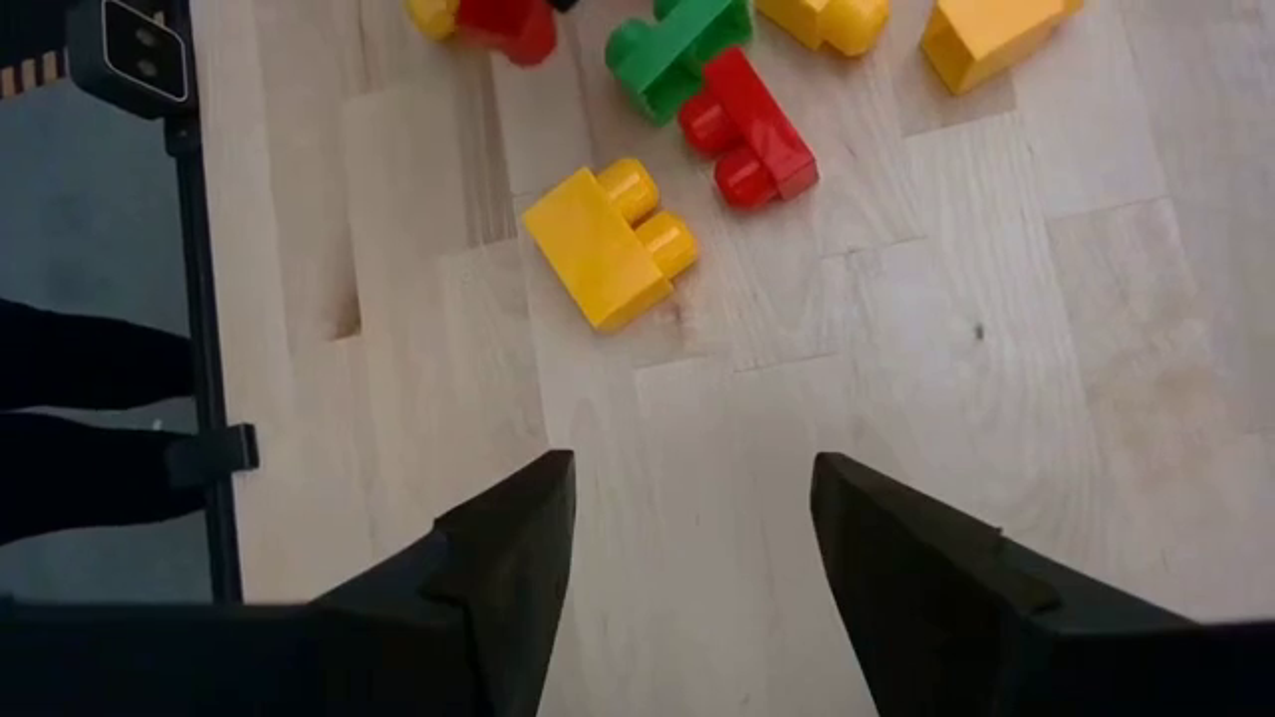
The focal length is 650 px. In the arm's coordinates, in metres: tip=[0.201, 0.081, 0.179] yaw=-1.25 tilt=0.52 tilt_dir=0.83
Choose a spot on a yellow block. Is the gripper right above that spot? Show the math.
Yellow block: pixel (985, 32)
Spot straight below the gripper: (777, 439)
Error right in the picture ≈ 0.086 m
Error up in the picture ≈ 0.161 m
Picture right, in the arm's axes = (cos(yaw), sin(yaw)) = (cos(-1.25), sin(-1.25)) = (0.315, -0.949)
Picture up, in the arm's axes = (-sin(yaw), cos(yaw)) = (0.949, 0.315)
Move = error right * picture right + error up * picture up = 0.086 * (0.315, -0.949) + 0.161 * (0.949, 0.315) = (0.180, -0.031) m
New position = tip + move = (0.201, 0.081) + (0.180, -0.031) = (0.381, 0.050) m
Length of the move = sqrt(0.180^2 + (-0.031)^2) = 0.183 m
Lined up (within 0.02 m)? 0.183 >= 0.02, so no
